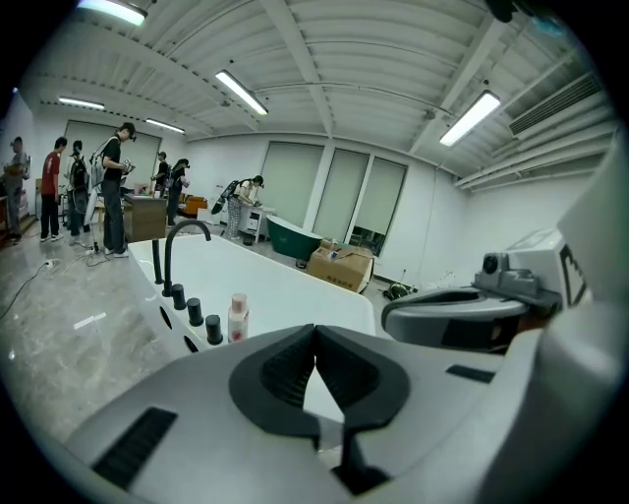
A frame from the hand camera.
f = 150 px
- Estimate depth: the spot at [323, 288]. Tell me briefly.
- Maybe 99cm.
- How far is the spot at [448, 209] from me, looking through this camera? Tell me briefly.
- 265cm.
- Estimate how far from the lens the bottle near [238, 318] is. Tell me briefly.
- Roughly 28cm from the viewpoint.
- How much farther from the camera is the spot at [297, 145] than the spot at [439, 156]? Tell me briefly.
- Looks like 108cm.
- Which is the far one, the spot at [309, 153] or the spot at [442, 283]? Answer in a sentence.
- The spot at [309, 153] is more distant.
- Tell me how far into the scene the spot at [444, 195] sits, measured from the camera. Tell me briefly.
- About 263cm from the camera.
